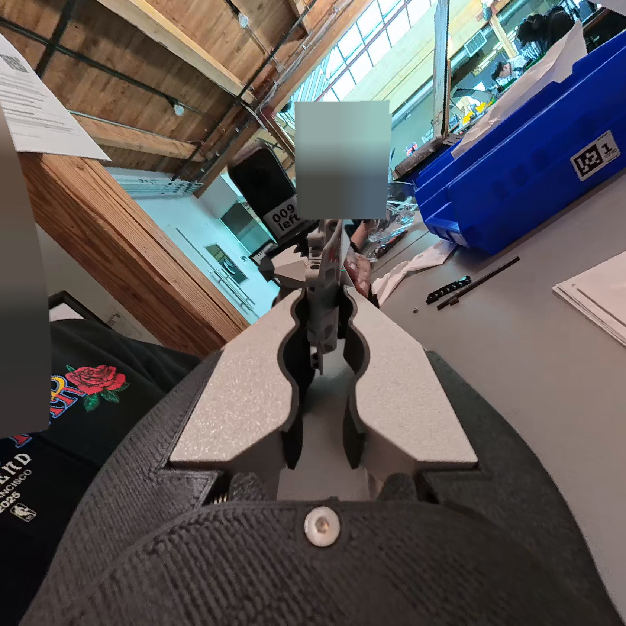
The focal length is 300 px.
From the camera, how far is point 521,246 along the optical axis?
32.8 cm

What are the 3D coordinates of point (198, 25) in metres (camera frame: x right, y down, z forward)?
(-1.224, -3.093, 3.320)

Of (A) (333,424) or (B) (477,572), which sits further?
(A) (333,424)

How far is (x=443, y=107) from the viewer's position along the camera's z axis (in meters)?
1.07

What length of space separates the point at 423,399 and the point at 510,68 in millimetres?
5326

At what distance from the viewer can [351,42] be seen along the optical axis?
16.370ft

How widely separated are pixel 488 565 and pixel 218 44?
5052mm

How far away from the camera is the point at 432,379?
0.270 ft

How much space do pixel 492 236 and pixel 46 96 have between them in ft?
4.04

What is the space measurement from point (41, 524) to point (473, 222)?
18.63 inches

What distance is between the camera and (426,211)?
524 millimetres

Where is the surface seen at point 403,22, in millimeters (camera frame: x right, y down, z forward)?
(1473, -4658, 4846)

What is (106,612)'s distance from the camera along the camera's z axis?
4.1 centimetres

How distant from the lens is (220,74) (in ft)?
12.29

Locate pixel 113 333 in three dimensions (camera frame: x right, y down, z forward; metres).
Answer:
(-0.265, 0.028, 0.409)

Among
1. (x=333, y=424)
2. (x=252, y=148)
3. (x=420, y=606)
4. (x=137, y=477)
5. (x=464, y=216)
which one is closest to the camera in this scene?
(x=420, y=606)

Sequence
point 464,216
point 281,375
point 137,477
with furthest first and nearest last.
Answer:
1. point 464,216
2. point 281,375
3. point 137,477

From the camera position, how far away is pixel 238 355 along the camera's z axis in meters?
0.09

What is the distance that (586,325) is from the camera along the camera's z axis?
0.19 m

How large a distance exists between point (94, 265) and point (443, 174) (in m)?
0.90

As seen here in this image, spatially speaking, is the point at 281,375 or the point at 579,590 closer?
the point at 579,590

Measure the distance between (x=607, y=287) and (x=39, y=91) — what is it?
1335mm
